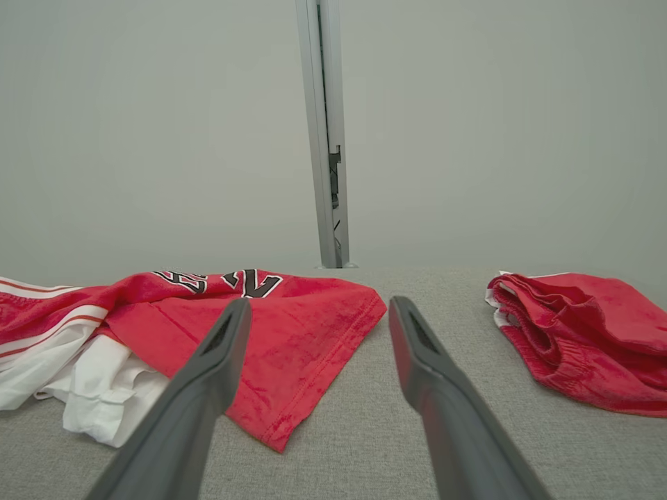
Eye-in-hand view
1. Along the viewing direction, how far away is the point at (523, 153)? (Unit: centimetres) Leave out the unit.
68.9
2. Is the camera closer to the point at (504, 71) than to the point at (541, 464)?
Nope.
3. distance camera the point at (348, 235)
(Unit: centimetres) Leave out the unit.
78.5
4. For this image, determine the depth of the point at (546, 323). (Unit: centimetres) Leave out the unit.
25.8
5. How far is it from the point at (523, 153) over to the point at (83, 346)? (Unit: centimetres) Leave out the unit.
75.8
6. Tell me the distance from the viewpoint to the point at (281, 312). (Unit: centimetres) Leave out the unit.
28.5
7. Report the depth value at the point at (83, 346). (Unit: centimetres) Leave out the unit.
26.7
